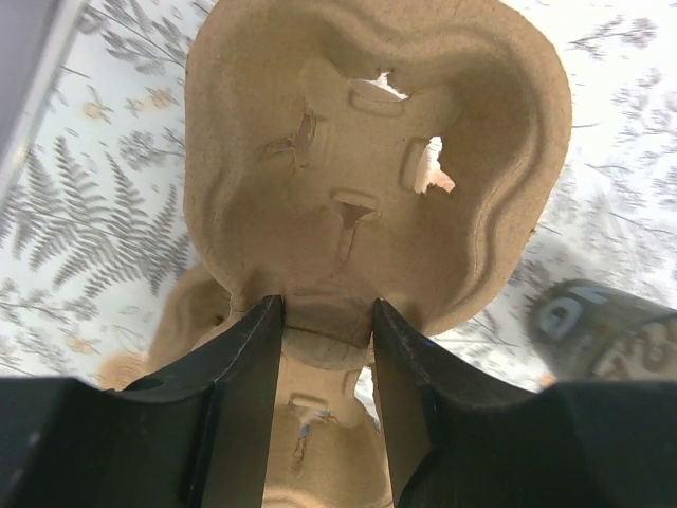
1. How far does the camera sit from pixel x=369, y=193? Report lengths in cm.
16 cm
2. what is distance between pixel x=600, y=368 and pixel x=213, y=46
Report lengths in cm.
24 cm
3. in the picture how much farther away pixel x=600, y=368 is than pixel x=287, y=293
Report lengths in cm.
8 cm
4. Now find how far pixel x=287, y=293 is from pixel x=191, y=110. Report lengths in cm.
7 cm
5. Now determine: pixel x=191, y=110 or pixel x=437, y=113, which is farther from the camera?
pixel x=437, y=113
